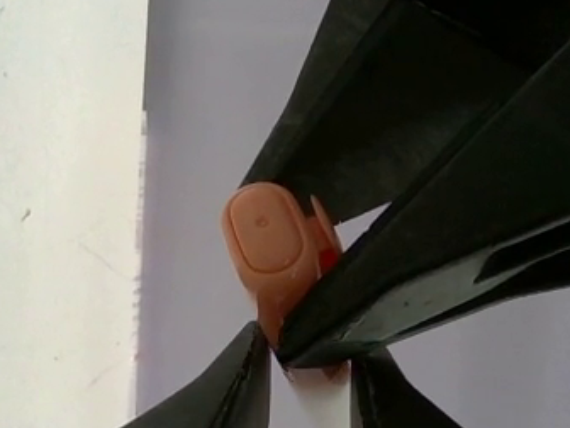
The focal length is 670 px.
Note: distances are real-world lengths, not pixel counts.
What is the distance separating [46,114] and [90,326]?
0.575 ft

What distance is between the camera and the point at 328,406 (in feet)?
0.470

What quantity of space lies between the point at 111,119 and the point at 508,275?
0.481m

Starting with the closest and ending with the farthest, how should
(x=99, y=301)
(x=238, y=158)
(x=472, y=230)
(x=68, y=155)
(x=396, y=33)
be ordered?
1. (x=472, y=230)
2. (x=396, y=33)
3. (x=68, y=155)
4. (x=99, y=301)
5. (x=238, y=158)

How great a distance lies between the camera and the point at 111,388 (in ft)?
1.911

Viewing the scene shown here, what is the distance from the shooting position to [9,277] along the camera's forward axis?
433mm

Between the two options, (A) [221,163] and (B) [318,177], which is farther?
(A) [221,163]

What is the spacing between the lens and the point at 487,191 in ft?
0.282

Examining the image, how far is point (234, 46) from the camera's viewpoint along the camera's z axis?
621mm

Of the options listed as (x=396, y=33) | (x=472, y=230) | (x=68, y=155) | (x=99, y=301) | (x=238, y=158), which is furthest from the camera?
(x=238, y=158)

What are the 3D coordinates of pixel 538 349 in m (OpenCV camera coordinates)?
(0.229, 0.121, 0.576)

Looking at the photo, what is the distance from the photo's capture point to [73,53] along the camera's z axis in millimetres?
492

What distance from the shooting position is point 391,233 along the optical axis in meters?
0.098

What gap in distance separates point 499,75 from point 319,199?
0.040m

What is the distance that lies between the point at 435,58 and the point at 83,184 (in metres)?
0.443

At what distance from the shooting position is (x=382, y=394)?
0.098 m

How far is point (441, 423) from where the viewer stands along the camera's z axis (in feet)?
0.283

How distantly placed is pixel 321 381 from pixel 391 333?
0.023 metres

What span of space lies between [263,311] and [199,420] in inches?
1.13

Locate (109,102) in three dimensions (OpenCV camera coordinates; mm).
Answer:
(-138, -87, 547)

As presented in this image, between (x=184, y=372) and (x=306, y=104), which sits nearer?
(x=306, y=104)

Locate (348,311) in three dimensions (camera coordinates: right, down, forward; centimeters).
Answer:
(1.0, 1.5, 10.4)

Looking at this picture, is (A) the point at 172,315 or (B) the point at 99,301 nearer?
(B) the point at 99,301
